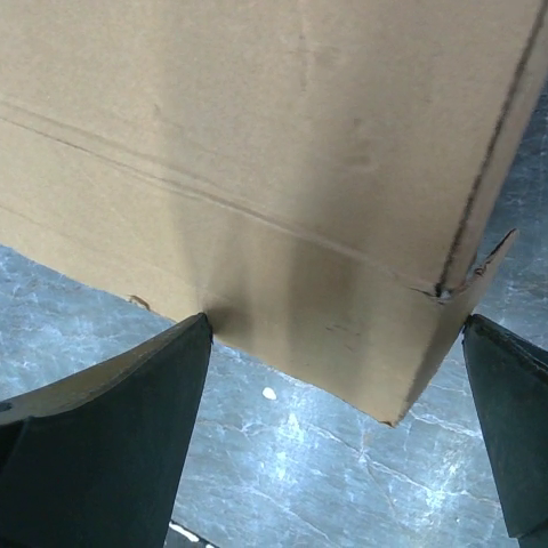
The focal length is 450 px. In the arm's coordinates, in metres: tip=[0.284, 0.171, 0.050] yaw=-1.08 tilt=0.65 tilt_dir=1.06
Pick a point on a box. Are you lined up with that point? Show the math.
Box: pixel (260, 114)
Where the gripper would land if it went straight down: (334, 325)
Gap right in the image ≈ -0.006 m
Gap up in the image ≈ 0.067 m
Image right, in the arm's axes = (cos(yaw), sin(yaw)) = (cos(-1.08), sin(-1.08)) = (0.471, -0.882)
Image up, in the arm's axes = (-sin(yaw), cos(yaw)) = (0.882, 0.471)
Move = gap right * image right + gap up * image up = -0.006 * (0.471, -0.882) + 0.067 * (0.882, 0.471) = (0.056, 0.037) m
Goal = tip + move = (0.284, 0.171) + (0.056, 0.037) = (0.340, 0.208) m
Distance to move = sqrt(0.056^2 + 0.037^2) = 0.067 m
Lined up (within 0.02 m)? 0.067 >= 0.02, so no
